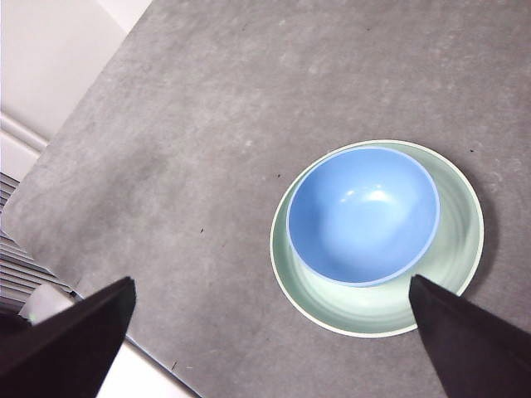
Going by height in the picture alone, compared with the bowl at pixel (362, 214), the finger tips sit lower.
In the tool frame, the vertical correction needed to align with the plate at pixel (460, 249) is 0.091 meters down.
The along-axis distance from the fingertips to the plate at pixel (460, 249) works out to 0.189 meters.
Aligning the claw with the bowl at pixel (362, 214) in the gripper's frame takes 0.094 meters right and 0.084 meters down.
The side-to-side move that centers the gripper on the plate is 0.166 meters right.
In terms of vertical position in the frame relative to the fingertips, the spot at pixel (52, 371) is further down.
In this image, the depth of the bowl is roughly 0.388 meters.
